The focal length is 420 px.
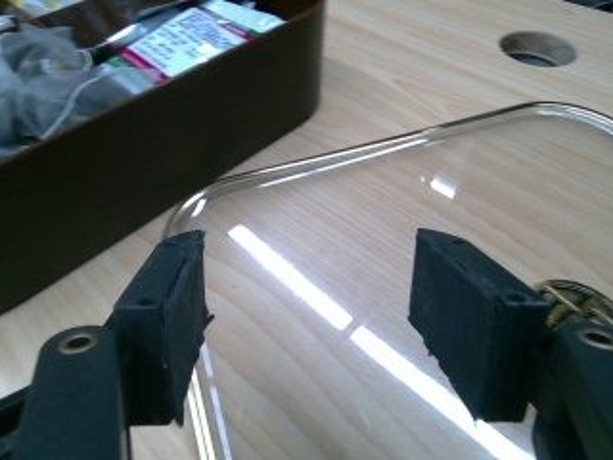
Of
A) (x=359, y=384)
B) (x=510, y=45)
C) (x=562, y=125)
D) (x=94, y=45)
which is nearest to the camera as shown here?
(x=359, y=384)

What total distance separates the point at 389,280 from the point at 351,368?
1.67 inches

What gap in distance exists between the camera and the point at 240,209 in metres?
0.20

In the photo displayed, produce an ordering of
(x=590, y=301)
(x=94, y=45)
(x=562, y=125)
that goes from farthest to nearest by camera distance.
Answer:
(x=562, y=125) > (x=94, y=45) > (x=590, y=301)

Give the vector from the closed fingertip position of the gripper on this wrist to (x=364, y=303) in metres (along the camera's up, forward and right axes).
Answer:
(-0.024, 0.060, 0.024)

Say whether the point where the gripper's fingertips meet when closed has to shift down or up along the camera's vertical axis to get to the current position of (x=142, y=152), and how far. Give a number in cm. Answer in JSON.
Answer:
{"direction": "up", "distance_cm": 3.9}

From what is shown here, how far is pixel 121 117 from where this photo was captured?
0.498 feet

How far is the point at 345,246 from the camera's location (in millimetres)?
190

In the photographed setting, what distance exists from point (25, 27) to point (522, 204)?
0.854 feet

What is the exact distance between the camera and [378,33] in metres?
0.32

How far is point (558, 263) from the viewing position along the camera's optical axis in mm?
188

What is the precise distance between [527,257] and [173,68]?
183 millimetres

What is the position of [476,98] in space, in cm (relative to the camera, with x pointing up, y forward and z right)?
(8.1, 26.5, 10.4)

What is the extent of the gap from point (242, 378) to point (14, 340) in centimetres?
9.4

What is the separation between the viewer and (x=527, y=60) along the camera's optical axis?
0.30m

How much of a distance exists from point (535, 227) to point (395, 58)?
0.16 meters

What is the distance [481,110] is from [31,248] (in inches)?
9.79

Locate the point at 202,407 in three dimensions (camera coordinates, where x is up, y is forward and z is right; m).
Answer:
(-0.063, 0.144, -0.037)

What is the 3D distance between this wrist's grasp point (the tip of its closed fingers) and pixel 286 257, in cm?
7.3

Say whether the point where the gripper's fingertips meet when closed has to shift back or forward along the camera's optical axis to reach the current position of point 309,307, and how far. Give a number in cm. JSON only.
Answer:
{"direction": "forward", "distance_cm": 5.7}

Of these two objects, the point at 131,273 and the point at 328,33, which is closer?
the point at 131,273

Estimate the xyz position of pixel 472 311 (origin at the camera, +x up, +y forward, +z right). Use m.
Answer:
(-0.014, 0.076, 0.029)

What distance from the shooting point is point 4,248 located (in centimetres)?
14.5

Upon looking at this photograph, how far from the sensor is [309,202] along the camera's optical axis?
206 millimetres

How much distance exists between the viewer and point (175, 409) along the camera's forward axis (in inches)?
2.66

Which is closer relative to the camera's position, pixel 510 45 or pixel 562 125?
pixel 562 125
